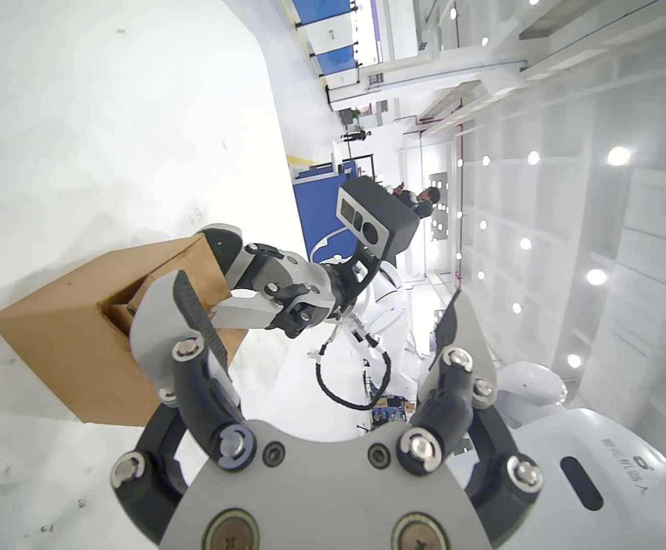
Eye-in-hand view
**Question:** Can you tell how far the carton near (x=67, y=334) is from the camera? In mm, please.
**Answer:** 105

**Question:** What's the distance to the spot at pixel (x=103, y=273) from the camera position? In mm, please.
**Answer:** 130

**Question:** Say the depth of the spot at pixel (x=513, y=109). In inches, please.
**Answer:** 162.8

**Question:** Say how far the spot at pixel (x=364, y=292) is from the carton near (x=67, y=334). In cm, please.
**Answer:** 24.1

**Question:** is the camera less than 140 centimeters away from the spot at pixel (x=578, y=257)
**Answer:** no

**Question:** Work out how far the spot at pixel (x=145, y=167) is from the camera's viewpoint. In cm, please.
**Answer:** 20.9

